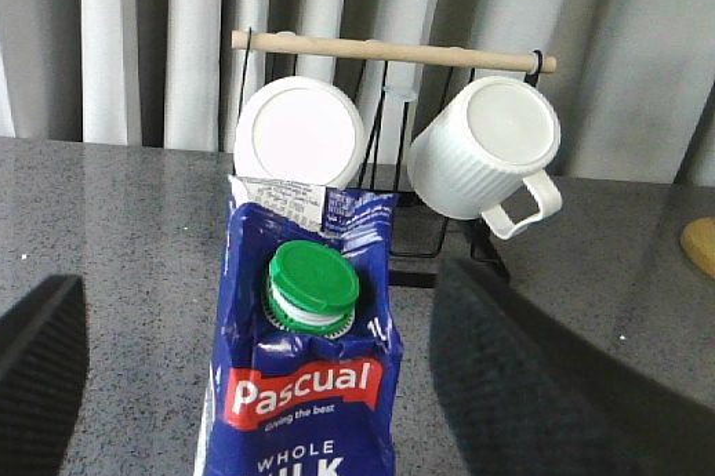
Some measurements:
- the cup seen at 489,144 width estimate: 11 cm.
